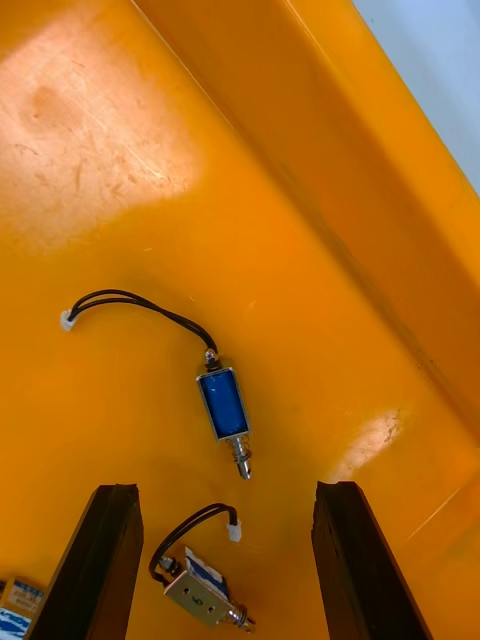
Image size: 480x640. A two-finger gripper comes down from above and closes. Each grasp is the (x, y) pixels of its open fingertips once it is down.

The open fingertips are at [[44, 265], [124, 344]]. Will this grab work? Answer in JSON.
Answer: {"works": true}

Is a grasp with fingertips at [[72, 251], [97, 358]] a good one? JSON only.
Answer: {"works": false, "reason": "slips"}

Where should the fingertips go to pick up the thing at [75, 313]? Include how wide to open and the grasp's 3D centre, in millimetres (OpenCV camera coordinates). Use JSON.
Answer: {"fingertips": [[55, 281], [106, 335]], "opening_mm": 29, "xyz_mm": [-59, -1, 155]}

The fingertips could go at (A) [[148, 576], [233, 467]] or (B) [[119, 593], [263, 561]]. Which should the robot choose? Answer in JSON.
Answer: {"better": "B", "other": "slips"}

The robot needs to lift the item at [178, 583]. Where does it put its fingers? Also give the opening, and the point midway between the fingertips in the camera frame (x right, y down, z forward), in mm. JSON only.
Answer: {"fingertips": [[131, 593], [249, 561]], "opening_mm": 54, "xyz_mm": [-17, 120, 175]}

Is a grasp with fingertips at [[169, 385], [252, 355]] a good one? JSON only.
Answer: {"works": true}

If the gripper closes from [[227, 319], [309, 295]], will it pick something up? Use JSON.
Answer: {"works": false, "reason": "misses"}

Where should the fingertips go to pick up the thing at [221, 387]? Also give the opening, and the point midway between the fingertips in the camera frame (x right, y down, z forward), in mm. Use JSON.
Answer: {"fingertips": [[179, 417], [263, 386]], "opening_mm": 38, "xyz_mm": [-4, 39, 169]}

